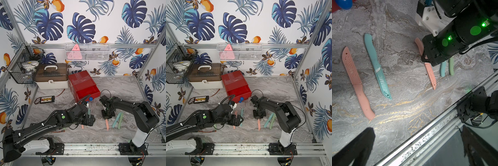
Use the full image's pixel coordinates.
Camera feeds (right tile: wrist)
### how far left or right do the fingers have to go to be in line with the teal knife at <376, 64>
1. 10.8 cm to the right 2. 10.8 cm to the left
2. 10.8 cm to the left

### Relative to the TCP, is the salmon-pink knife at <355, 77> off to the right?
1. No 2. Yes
1. No

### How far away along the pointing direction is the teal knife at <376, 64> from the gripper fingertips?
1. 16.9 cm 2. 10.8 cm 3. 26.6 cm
1. 16.9 cm

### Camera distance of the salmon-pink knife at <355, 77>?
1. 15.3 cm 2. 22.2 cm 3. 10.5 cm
2. 22.2 cm

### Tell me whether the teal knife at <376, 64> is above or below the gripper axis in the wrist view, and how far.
1.2 cm up.

